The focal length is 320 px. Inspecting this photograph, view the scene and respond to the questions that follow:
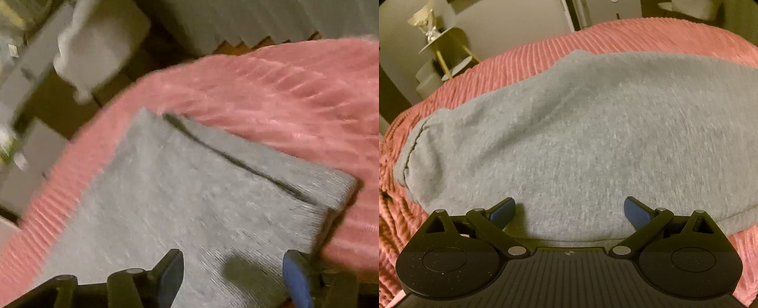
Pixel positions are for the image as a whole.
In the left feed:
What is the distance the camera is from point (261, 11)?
1125 millimetres

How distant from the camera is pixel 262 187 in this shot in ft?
0.75

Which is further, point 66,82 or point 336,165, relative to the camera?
point 66,82

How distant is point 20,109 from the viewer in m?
1.35

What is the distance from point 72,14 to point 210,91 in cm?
133.3

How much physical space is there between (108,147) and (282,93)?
0.30m

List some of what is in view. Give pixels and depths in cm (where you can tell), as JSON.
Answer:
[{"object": "pants", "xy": [185, 200], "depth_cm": 28.4}, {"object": "round mirror", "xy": [14, 0]}]

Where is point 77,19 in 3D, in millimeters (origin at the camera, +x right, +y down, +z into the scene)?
(-456, -536, 1133)

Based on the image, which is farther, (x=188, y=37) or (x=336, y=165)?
(x=188, y=37)

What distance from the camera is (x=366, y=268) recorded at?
0.15 m

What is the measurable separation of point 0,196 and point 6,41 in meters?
0.83

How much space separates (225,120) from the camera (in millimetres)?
319

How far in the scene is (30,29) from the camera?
1.57m

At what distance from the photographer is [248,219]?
0.22 m

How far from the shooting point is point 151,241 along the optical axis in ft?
0.93

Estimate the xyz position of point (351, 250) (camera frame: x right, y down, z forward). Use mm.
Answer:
(92, 55, 161)

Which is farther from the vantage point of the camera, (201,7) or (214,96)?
(201,7)

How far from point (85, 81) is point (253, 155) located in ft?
4.03
